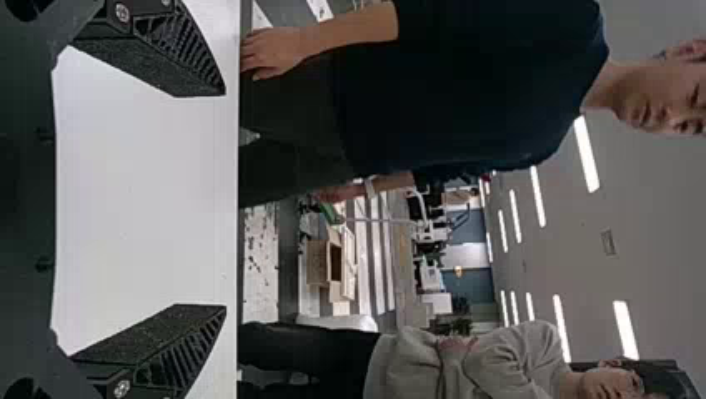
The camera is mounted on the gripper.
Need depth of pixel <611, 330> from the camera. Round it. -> 385 cm.
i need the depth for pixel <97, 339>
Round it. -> 35 cm.
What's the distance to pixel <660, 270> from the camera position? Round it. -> 289 cm.
